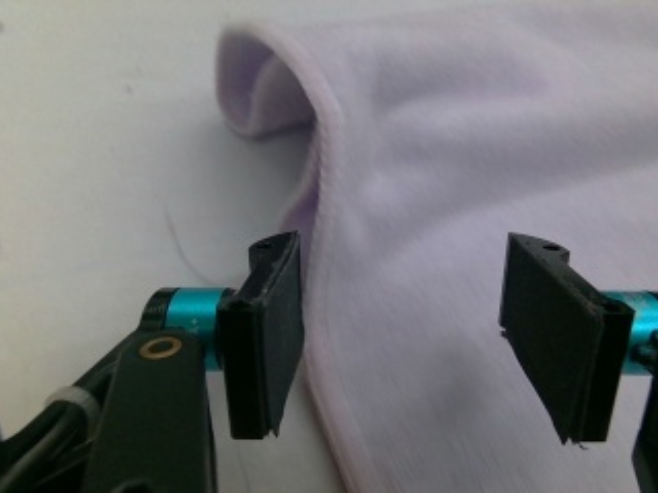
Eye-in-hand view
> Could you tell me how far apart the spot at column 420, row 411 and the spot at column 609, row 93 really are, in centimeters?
16.9 centimeters
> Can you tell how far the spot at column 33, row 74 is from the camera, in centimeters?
16.2 centimeters
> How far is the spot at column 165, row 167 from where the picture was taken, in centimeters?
14.6 centimeters
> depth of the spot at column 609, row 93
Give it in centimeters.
19.0 centimeters
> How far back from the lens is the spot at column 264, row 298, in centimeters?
7.2 centimeters
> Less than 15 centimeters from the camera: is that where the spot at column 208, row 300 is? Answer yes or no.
yes
